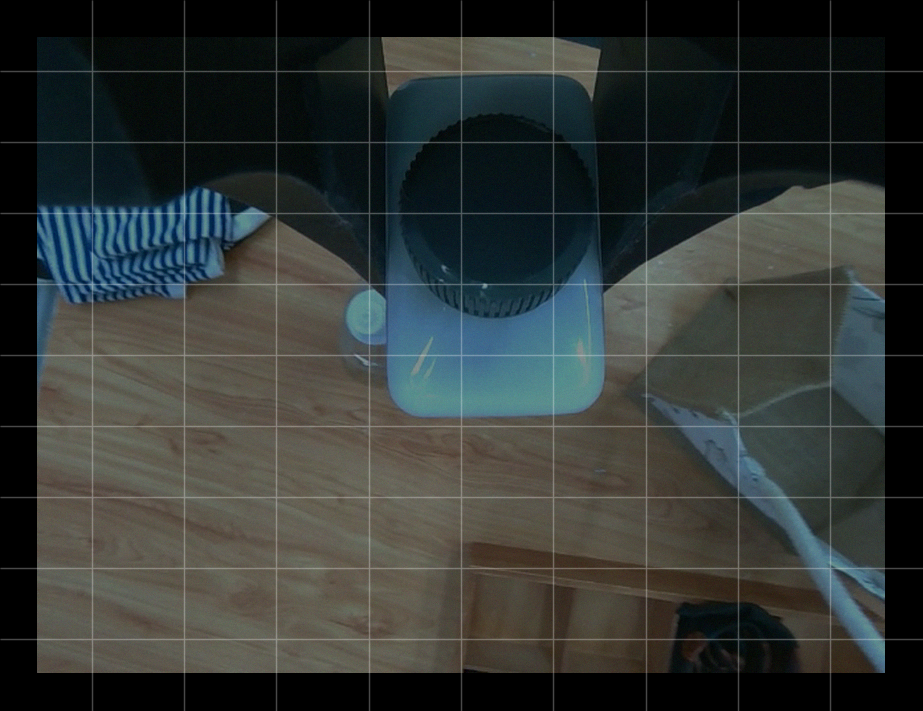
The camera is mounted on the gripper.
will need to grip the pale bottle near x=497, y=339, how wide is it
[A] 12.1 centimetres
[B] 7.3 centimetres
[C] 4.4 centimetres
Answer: [C]
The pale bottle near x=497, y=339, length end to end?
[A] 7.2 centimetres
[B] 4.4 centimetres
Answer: [A]
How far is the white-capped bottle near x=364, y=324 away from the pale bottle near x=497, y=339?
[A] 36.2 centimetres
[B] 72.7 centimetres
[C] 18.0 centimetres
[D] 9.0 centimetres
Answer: [C]
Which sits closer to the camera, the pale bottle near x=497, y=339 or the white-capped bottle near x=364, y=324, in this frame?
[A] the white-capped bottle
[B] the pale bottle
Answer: [B]
